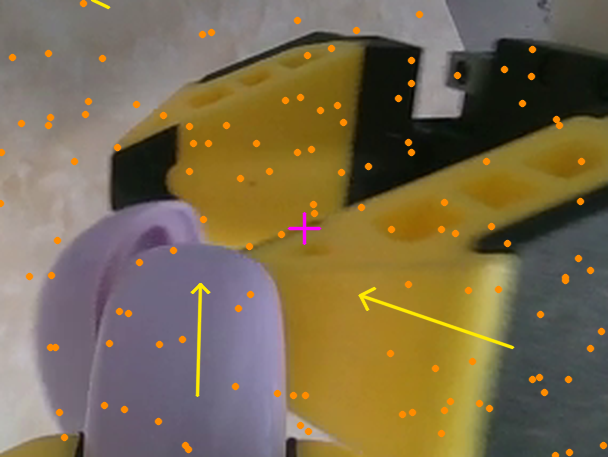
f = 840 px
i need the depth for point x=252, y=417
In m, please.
0.079 m

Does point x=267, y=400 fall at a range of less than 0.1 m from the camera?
Yes

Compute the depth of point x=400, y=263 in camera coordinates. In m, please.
0.106 m

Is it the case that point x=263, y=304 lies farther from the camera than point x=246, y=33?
No

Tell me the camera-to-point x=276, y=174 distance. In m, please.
0.187 m

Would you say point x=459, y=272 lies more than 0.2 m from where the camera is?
No

